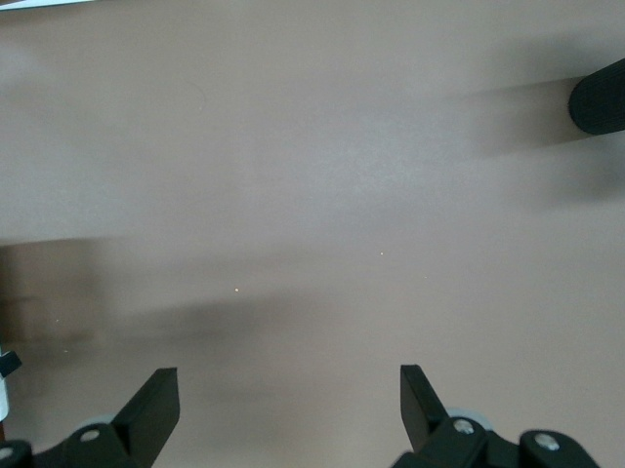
1. How far does point (306, 70) lie from the point of view of this shot in mm? Roughly is fine.
Around 591 mm.
2. does the camera sit more than 1400 mm from point (452, 385)
True or false?
false
3. Between point (314, 129) and point (426, 112), what's the distance in mm? Roughly is fine.
They're about 177 mm apart.
4. In this photo, does point (314, 129) lie less than 200 mm from the point the shot was taken from? True or false?
false
5. I'd like to know the distance between point (328, 211) and point (306, 70). Give it in mm. Roughly is fine.
It's about 224 mm.
6. What's the range from the camera to point (312, 423) in mm? Roughly is fine.
Close to 645 mm.
